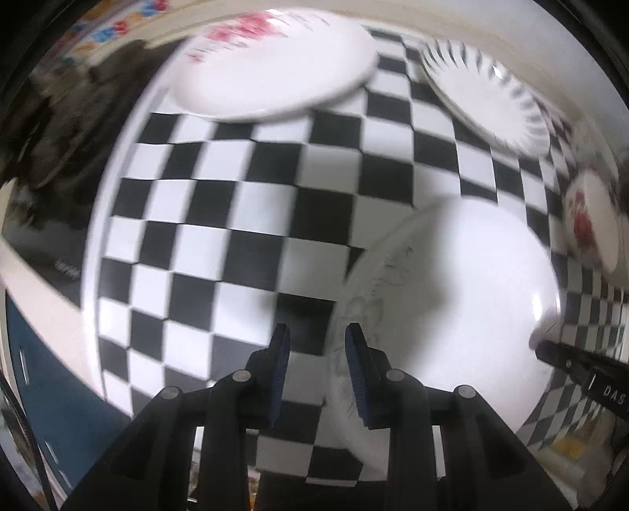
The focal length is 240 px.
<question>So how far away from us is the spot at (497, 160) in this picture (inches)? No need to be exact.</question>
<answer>Roughly 7 in.</answer>
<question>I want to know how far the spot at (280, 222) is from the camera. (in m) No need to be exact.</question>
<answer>About 0.17 m.</answer>
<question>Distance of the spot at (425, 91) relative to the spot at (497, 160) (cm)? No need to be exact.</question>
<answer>That's roughly 10 cm.</answer>
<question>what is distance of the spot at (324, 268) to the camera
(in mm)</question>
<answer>About 165 mm from the camera.</answer>
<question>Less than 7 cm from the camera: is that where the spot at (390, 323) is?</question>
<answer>No</answer>
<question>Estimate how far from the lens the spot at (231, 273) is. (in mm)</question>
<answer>The depth is 166 mm.</answer>
